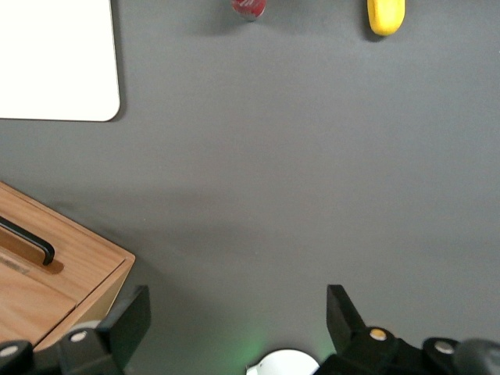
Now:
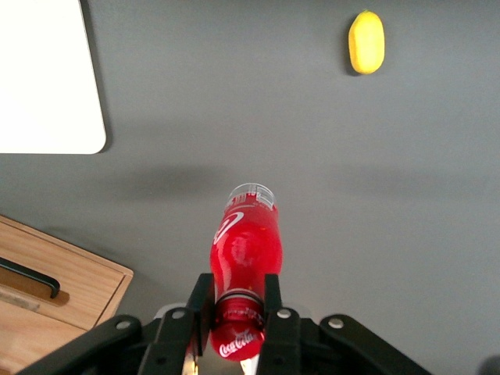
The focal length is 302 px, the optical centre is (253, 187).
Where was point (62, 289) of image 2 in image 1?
[57, 259]
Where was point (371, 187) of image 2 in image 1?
[396, 166]
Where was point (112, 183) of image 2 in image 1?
[122, 153]
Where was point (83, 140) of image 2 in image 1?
[97, 106]
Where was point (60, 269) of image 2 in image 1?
[58, 241]
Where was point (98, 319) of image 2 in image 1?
[89, 295]
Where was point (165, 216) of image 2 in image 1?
[173, 193]
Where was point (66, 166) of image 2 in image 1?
[78, 134]
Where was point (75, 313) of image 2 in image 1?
[66, 283]
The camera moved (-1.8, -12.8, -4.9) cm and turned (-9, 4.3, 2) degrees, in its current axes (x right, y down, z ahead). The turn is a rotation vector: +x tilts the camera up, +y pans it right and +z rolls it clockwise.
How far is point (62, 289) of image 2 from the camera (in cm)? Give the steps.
Match in image 1: (57, 259)
Lens distortion: small
With the camera's turn undone = (57, 259) rotated by (9, -4.3, -2) degrees = (31, 220)
Shift in y = 220 − 289 = -69 px
Pixels from centre = 220 − 187 = 33 px
Depth = (focal length × move down − pixels from centre × move ahead) / shift = (302 × (-12.8) − 33 × (-4.9)) / (-69) = (-3865.6 − (-161.7)) / (-69) = -3703.9 / (-69) = 53.7 cm
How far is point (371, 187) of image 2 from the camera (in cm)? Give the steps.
Match in image 1: (396, 166)
Lens distortion: small
With the camera's turn undone = (396, 166) rotated by (9, -4.3, -2) degrees = (371, 114)
Shift in y = 114 − 187 = -73 px
Pixels from centre = 114 − 187 = -73 px
Depth = (focal length × move down − pixels from centre × move ahead) / shift = (302 × (-12.8) − (-73) × (-4.9)) / (-73) = (-3865.6 − 357.7) / (-73) = -4223.3 / (-73) = 57.9 cm
